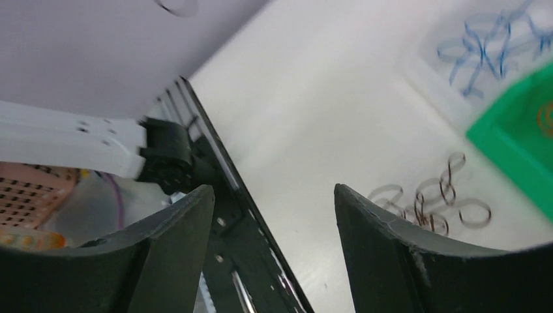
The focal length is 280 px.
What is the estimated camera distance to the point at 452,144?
0.326 metres

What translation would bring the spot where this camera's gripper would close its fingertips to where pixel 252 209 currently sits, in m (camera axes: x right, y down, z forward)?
(-0.032, 0.062, 0.279)

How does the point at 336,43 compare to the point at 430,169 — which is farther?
the point at 336,43

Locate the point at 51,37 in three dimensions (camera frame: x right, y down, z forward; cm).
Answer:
(-40.6, -21.9, 50.8)

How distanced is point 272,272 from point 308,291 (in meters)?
0.053

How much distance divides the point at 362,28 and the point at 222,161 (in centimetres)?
32.0

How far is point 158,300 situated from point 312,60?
463 millimetres

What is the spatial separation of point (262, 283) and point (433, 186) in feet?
0.799

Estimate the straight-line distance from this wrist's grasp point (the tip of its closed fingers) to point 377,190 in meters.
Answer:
0.237

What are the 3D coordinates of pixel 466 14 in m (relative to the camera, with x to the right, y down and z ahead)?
(0.260, -0.194, 0.379)

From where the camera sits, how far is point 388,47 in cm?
41.9

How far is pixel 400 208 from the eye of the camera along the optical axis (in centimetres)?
32.6

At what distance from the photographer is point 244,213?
1.396ft

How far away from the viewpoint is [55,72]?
0.546m

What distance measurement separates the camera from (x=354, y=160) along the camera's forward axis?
1.235ft

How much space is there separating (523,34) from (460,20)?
7.7 centimetres

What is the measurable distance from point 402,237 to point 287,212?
323 mm

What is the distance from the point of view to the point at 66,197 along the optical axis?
2.284 feet

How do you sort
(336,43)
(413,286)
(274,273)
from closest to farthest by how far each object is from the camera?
(413,286) → (274,273) → (336,43)

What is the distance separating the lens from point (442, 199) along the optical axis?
1.016ft

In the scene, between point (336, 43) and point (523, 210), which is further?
point (336, 43)

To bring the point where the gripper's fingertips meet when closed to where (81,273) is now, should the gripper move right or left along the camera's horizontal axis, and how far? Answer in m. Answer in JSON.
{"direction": "left", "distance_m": 0.033}

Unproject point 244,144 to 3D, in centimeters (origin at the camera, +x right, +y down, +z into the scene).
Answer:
(-5.2, -2.3, 48.5)

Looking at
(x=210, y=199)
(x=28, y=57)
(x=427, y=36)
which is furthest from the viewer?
(x=28, y=57)

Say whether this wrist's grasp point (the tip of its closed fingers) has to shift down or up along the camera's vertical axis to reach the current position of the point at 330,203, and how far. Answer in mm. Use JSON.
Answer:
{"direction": "down", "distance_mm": 44}

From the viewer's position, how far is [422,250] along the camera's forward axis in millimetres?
63

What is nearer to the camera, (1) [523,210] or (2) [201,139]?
(1) [523,210]
